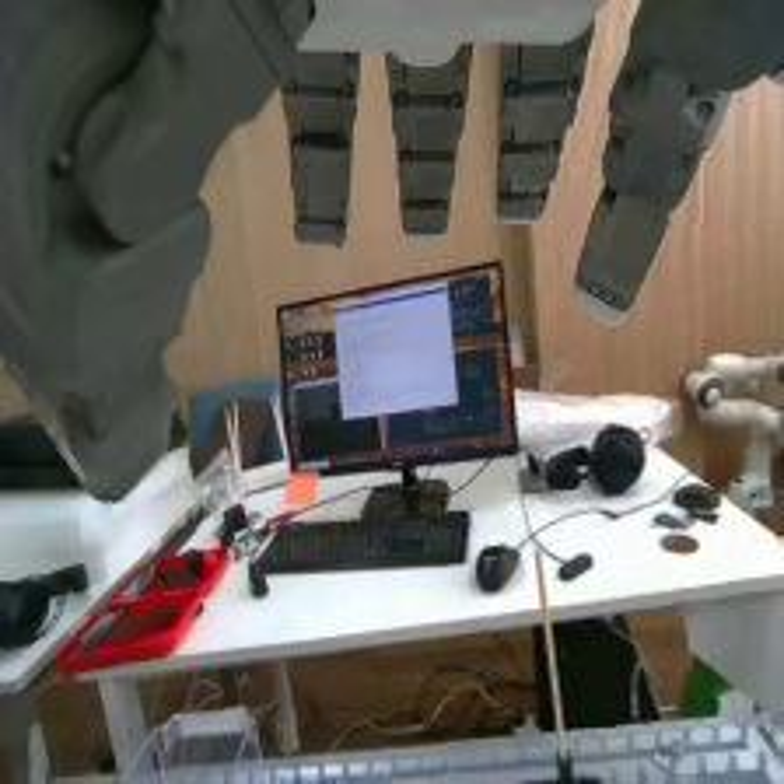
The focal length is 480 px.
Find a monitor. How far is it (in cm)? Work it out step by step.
Location: (411, 372)
Opposite edges: (285, 389), (508, 369)
Apparent span = √((508 - 285)² + (389 - 369)²) = 224 px
Physical span ≈ 51.8 cm
Depth = focal length · physical span / apparent span = 480 · 51.8 / 224 = 111.0 cm
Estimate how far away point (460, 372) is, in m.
1.051
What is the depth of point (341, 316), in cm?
111.0
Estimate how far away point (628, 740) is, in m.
0.435
